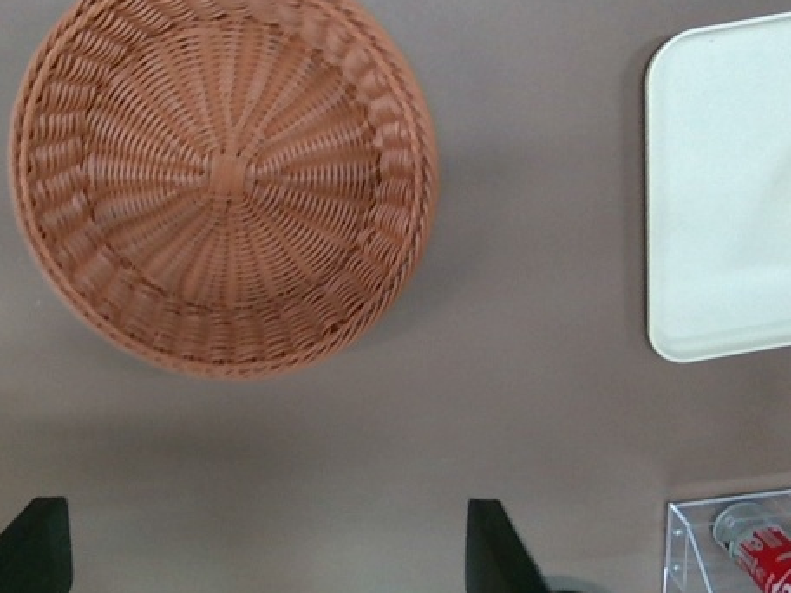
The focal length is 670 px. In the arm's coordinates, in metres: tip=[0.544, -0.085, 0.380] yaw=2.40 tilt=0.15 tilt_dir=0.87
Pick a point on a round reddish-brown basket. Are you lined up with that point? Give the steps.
Round reddish-brown basket: at (224, 163)
Going straight down, the gripper lands at: (301, 213)
Gap right in the picture ~ -0.056 m
Gap up in the picture ~ 0.039 m
Picture right, in the arm's axes = (cos(yaw), sin(yaw)) = (cos(2.40), sin(2.40)) = (-0.737, 0.675)
Picture up, in the arm's axes = (-sin(yaw), cos(yaw)) = (-0.675, -0.737)
Move = gap right * picture right + gap up * picture up = -0.056 * (-0.737, 0.675) + 0.039 * (-0.675, -0.737) = (0.015, -0.067) m
Target = tip + move = (0.544, -0.085) + (0.015, -0.067) = (0.559, -0.152) m
Distance to move = sqrt(0.015**2 + (-0.067)**2) = 0.069 m
Lined up (within 0.02 m)? 0.069 >= 0.02, so no
